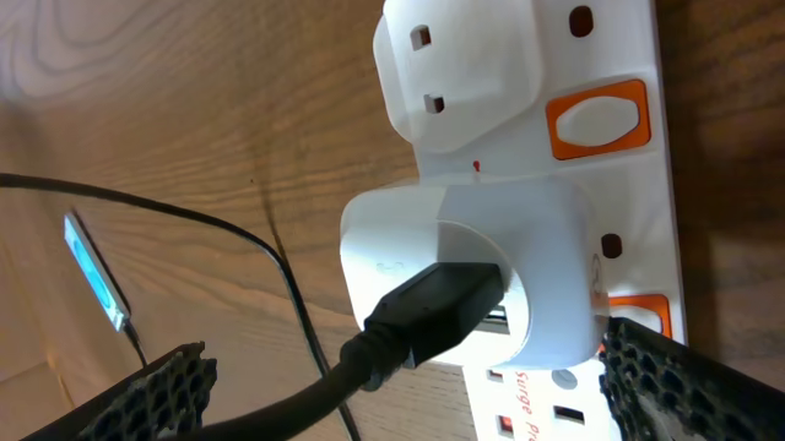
The gap between the jaw tips and the black plug seen at column 444, row 306 is about 35 millimetres.
Lining my fingers up with the white adapter seen at column 540, row 257 takes a sideways move of 31 millimetres right.
The off-center distance of the orange switch seen at column 599, row 120 from the gripper centerline is 50 millimetres right.
Viewed through the wrist-mounted camera, the white adapter seen at column 540, row 257 is displaced vertically from the gripper's boresight by 31 millimetres up.
To line the gripper up with the orange switch seen at column 599, row 120 in its own frame, it must move 53 millimetres up.
The lateral shift required before the jaws line up with the socket seen at column 589, row 49 is 47 millimetres right.
Along the tool axis, the socket seen at column 589, row 49 sits beyond the tool tip by 29 millimetres.
